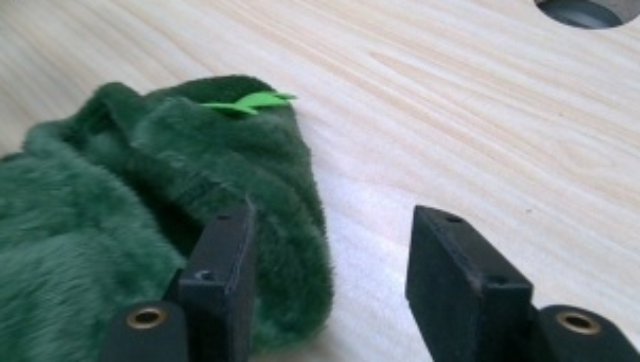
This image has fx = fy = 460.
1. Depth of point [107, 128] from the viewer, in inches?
6.8 in
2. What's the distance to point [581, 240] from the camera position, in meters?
0.170 m
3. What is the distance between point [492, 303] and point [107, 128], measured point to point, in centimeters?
15.3 cm
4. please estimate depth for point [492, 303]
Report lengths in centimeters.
7.1 cm
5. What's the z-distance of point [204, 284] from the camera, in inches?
2.6 in
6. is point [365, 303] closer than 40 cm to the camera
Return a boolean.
True
